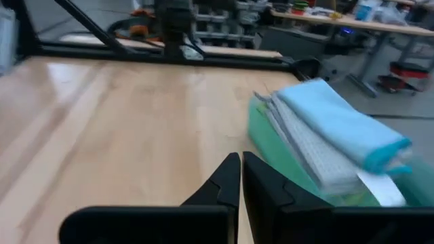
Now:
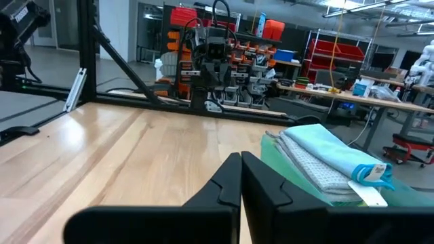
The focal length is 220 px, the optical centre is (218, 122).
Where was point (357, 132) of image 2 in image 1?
[354, 61]
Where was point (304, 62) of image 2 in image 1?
out of view
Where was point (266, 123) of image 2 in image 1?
[256, 68]
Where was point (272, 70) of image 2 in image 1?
out of view
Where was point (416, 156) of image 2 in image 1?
[410, 84]
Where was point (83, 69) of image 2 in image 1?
[11, 12]
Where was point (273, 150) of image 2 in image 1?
[264, 120]
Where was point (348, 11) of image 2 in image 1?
out of view
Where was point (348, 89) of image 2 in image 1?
[351, 12]
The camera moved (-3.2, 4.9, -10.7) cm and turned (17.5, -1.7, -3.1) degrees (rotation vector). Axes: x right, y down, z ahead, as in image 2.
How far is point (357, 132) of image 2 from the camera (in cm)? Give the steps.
Match in image 1: (354, 61)
Lens distortion: small
Corrected for the turn = (354, 61) rotated by (-17.5, 1.7, 3.1) degrees = (360, 137)
Shift in y = 137 − 132 = 5 px, too small to triangulate
Depth ≈ 316.8 cm
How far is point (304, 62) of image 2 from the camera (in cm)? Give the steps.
Match in image 1: out of view, so can't triangulate
Depth ≈ 444.5 cm
